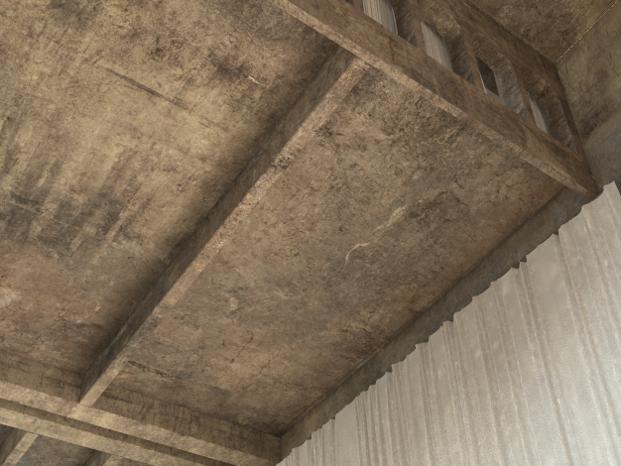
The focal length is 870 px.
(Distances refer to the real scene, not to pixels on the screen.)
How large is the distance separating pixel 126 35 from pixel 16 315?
494 centimetres

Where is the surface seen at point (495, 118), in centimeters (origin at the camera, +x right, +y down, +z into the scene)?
(211, -129, 1017)

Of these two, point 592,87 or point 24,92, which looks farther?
point 592,87

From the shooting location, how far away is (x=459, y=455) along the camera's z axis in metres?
10.7

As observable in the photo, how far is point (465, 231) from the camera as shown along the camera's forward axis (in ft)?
38.7

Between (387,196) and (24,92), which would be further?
(387,196)

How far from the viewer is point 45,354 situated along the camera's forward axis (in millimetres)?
13318

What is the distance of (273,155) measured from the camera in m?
10.2

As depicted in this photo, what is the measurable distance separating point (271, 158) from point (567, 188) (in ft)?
12.8

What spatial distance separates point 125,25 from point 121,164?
1.83 meters

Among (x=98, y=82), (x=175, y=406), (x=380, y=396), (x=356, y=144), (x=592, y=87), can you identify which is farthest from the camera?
(x=175, y=406)

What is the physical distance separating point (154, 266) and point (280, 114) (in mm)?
3018

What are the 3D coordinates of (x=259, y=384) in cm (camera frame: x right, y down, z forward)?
(-84, 244, 1405)

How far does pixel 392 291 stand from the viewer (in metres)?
12.6

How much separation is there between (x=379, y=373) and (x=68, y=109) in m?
5.91

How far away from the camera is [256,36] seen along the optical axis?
31.9ft

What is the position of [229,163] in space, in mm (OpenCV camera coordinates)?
(-962, -815, 10896)

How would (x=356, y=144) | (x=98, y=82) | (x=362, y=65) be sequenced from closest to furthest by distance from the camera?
1. (x=362, y=65)
2. (x=98, y=82)
3. (x=356, y=144)

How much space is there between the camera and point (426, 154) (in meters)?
10.9

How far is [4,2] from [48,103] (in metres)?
1.19

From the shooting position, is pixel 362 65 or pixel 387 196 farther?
pixel 387 196

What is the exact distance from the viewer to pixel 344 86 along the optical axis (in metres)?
9.53

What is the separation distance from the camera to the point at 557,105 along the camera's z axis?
1190 cm
